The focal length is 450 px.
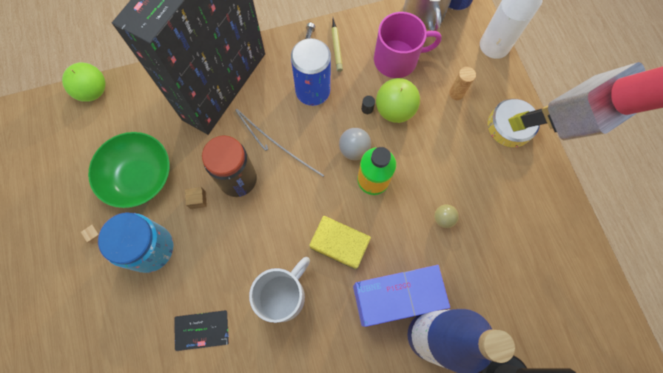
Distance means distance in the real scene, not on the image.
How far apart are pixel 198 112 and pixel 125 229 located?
0.220m

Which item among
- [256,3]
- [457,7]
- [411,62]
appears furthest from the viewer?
[256,3]

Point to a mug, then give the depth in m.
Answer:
[403, 39], 0.872 m

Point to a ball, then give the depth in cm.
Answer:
(354, 143), 76.2 cm

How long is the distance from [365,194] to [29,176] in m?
0.598

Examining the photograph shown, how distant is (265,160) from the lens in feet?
2.657

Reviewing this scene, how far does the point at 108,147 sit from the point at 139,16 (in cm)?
30.4

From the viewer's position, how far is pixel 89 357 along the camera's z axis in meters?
0.712

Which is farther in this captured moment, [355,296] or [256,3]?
[256,3]

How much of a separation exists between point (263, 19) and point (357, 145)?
1.389m

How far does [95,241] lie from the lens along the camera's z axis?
29.90 inches

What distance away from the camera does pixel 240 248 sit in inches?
30.08

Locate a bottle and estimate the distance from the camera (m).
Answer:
(376, 170), 0.700 m

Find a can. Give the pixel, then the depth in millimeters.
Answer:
(502, 126), 795 millimeters

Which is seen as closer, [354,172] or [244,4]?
[244,4]

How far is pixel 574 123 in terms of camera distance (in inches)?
20.18

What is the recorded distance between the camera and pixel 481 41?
2.874 ft

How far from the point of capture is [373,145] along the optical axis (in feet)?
2.692

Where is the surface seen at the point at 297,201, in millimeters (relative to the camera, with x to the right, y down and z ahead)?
(-59, 27, 788)

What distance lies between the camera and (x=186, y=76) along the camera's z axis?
2.159 ft

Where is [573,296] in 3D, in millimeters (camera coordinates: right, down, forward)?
(403, 183, 747)
